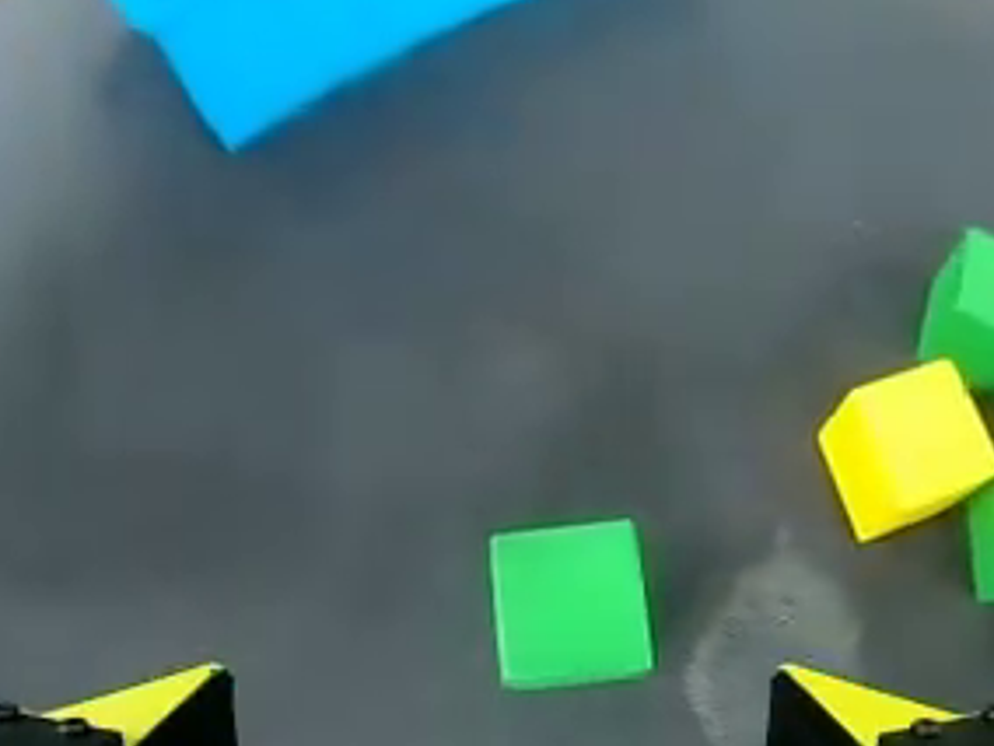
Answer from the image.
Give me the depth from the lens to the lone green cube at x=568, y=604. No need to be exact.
Around 5 inches
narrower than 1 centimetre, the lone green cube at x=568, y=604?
No
